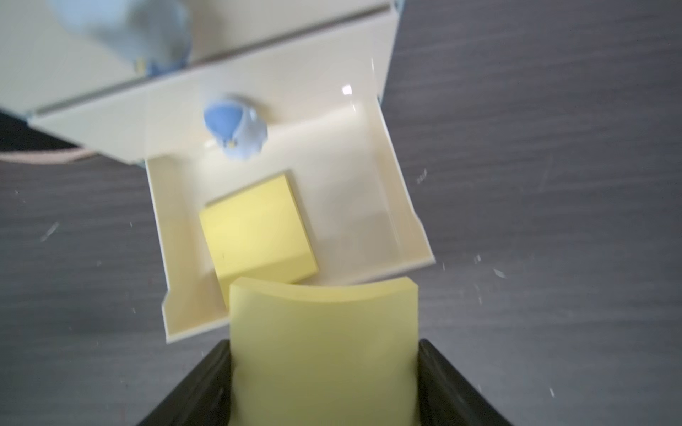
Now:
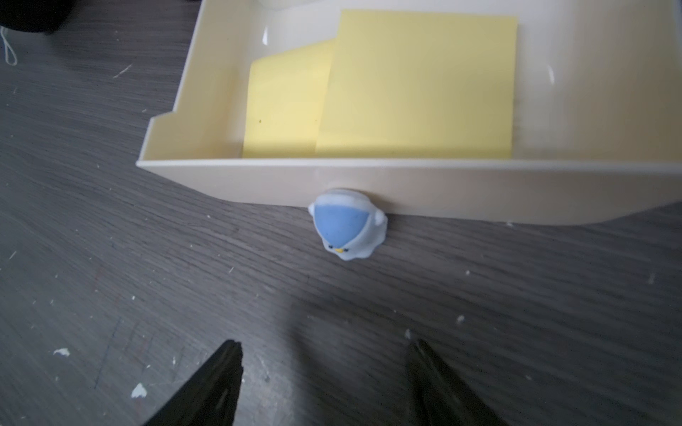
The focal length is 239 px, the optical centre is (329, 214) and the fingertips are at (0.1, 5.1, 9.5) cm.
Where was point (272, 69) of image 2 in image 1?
[218, 216]
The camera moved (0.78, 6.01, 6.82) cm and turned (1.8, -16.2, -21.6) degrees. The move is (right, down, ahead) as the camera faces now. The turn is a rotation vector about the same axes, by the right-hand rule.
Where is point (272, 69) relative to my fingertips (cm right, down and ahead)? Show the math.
Same point in image 1: (218, 216)
Lens distortion: small
Without the rotation = (218, 216) rotated by (-1.8, 16.2, 21.6) degrees = (296, 197)
Shift in y = 197 − 69 = 128 px
Pixels from centre = 197 − 214 = -17 px
Depth = (focal length × move down − pixels from centre × move ahead) ÷ shift = (239 × 6.01 − (-17) × 6.82) ÷ 128 = (1436.39 − (-115.94)) ÷ 128 = 1552.33 ÷ 128 = 12.1 cm
Right of the camera ≈ -2.9 cm
Down from the camera ≈ -6.8 cm
Offset = (right, down, depth) − fingertips = (-2.9, -6.8, 12.1) − (0.1, 5.1, 9.5) = (-3.0, -11.9, 2.6) cm
Would closing now pinch that exact spot? no
